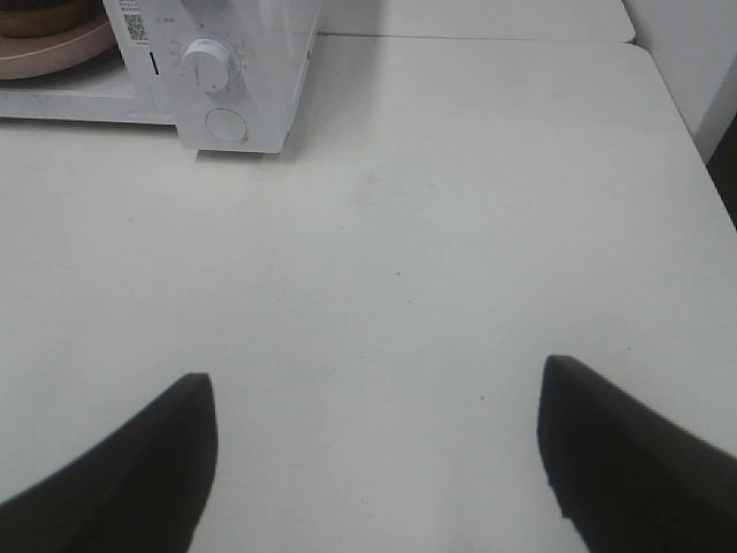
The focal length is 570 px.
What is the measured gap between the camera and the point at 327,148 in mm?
541

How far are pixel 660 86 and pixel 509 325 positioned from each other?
367 mm

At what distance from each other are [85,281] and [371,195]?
0.24 m

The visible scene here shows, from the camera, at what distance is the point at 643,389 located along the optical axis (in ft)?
1.24

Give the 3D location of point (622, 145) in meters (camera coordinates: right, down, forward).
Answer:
(0.238, -0.103, 0.545)

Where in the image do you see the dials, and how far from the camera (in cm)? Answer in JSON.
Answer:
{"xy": [209, 63], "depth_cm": 43.5}

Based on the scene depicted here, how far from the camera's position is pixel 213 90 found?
1.488ft

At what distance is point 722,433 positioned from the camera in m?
0.36

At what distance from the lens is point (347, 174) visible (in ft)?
1.70

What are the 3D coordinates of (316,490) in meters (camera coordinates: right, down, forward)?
(-0.031, 0.139, 0.342)

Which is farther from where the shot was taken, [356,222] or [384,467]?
[356,222]

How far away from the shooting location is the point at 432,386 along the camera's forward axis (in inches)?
15.00

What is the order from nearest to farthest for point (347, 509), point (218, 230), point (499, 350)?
point (347, 509) → point (499, 350) → point (218, 230)

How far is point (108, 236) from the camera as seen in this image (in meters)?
0.47

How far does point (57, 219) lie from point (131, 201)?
0.06 m

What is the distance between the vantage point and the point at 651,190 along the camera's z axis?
1.654ft

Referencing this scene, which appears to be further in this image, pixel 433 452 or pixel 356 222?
pixel 356 222

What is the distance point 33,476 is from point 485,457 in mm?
269
